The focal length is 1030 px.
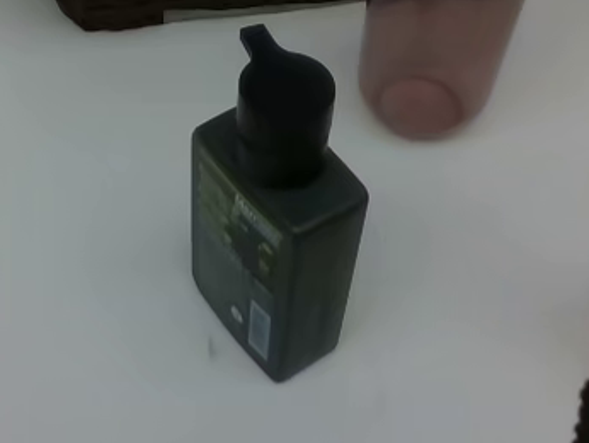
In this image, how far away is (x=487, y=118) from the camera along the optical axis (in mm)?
515

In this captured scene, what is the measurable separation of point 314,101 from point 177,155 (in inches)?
6.66

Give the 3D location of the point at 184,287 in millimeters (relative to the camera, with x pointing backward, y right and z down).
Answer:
(-440, -47, 28)

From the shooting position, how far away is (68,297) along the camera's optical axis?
432mm

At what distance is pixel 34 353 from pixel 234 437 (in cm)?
8.7

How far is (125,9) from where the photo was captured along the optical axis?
517mm

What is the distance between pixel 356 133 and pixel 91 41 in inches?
5.76

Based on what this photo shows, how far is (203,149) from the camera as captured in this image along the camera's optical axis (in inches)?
14.36

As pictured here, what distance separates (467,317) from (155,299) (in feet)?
0.429

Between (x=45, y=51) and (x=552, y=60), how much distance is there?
26.1 cm

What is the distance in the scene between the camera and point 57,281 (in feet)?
1.430

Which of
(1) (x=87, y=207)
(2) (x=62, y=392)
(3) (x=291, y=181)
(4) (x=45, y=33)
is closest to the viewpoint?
(3) (x=291, y=181)

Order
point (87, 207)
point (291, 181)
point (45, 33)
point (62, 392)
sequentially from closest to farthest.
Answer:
point (291, 181) → point (62, 392) → point (87, 207) → point (45, 33)

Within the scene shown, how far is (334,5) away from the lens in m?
0.557

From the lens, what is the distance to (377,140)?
0.500 meters

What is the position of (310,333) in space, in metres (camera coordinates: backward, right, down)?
(-0.394, 0.006, 0.042)

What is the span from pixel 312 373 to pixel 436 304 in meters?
0.064

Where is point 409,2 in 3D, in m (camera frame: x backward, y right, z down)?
(-0.435, 0.048, -0.092)

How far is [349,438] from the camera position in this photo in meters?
0.405

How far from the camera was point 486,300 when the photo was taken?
45.0 centimetres

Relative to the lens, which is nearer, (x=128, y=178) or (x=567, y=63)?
(x=128, y=178)

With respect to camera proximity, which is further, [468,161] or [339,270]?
[468,161]

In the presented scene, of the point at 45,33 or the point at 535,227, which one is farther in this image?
the point at 45,33
